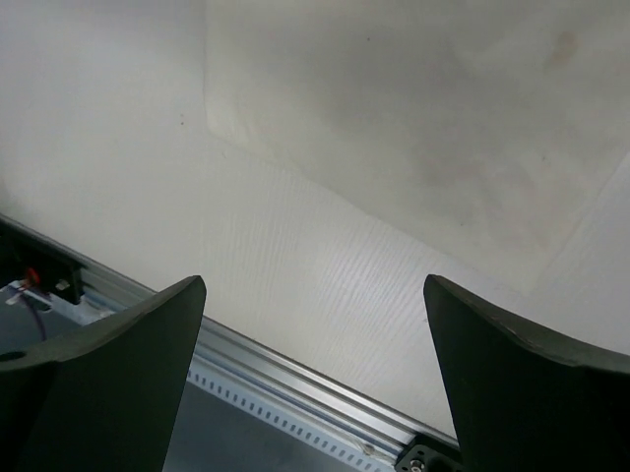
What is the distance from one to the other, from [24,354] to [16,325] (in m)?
0.644

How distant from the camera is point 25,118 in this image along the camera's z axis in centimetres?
34.5

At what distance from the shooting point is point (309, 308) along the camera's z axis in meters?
0.343

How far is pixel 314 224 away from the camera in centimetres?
29.5

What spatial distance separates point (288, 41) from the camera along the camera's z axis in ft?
0.761

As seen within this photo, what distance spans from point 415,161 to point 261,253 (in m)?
0.152

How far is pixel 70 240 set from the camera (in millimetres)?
418

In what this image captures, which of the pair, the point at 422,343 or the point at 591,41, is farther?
the point at 422,343

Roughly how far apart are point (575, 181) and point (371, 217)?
12.4 cm

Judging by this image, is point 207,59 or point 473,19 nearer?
point 473,19

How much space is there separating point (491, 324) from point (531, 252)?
0.592ft

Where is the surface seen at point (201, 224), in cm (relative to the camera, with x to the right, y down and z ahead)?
(-10.1, -1.5, 33.6)

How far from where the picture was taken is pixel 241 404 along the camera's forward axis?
46.5 cm

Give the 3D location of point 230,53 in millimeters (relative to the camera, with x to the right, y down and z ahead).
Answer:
(-55, -122, 248)

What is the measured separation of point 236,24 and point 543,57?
17.6 centimetres

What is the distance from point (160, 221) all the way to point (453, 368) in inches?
11.91

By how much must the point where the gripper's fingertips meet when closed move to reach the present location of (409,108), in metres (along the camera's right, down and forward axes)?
(0.057, -0.097, 0.079)

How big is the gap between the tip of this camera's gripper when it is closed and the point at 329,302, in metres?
0.186

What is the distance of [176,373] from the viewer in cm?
12.2

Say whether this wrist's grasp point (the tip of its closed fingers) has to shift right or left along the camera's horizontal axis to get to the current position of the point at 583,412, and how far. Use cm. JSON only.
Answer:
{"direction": "right", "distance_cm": 4.5}

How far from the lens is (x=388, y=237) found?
27.9cm

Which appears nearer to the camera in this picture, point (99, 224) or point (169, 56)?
point (169, 56)

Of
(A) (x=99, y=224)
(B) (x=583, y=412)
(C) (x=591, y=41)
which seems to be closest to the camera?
(B) (x=583, y=412)

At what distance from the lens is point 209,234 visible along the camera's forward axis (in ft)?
1.114

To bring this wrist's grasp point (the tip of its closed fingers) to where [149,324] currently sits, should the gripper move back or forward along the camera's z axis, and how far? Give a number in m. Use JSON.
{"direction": "back", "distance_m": 0.047}

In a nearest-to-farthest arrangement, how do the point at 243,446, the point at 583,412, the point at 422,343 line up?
1. the point at 583,412
2. the point at 422,343
3. the point at 243,446

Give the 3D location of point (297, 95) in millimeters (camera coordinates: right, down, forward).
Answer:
(-12, -94, 248)
